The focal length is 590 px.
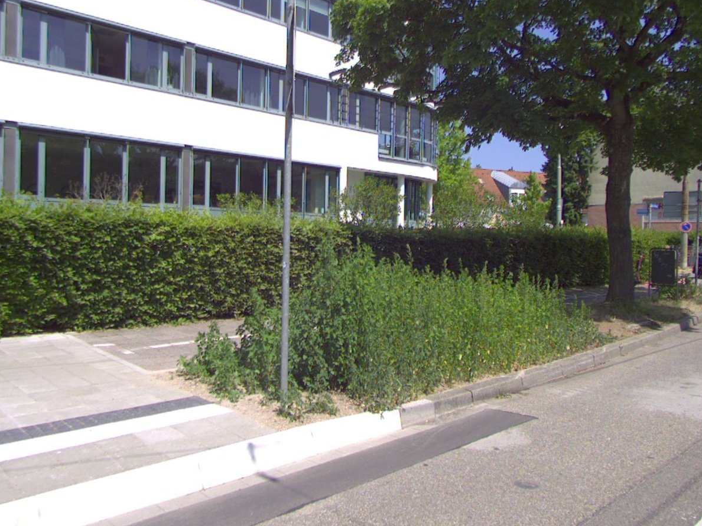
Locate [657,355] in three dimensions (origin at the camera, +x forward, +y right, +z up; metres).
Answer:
(8.81, 4.29, -1.25)

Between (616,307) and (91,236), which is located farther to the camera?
(616,307)

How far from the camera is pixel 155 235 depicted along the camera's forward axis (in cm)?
847

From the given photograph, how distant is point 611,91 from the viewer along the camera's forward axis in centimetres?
1218

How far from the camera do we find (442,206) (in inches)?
940

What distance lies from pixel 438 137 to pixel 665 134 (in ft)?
62.3

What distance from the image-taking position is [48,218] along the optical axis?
7.36 meters

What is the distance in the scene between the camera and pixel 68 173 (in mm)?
19921

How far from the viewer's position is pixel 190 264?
9195 mm

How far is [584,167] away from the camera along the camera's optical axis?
194ft

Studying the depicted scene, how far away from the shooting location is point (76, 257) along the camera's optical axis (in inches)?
312

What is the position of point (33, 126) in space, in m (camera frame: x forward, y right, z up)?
(14.45, -8.26, 3.43)

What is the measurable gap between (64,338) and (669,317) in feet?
35.4

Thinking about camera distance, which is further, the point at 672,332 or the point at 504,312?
the point at 672,332

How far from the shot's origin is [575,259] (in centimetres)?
1869

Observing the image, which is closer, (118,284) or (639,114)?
(118,284)

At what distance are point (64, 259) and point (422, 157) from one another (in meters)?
20.2

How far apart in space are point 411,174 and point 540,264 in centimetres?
997

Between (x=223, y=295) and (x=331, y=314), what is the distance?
4.49m

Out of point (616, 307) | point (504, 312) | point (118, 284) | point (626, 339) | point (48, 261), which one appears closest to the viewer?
point (504, 312)

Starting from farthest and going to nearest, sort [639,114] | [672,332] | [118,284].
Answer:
[639,114]
[672,332]
[118,284]

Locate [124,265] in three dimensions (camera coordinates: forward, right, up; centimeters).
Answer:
(846, -338, -4)

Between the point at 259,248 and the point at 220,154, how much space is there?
9.45m
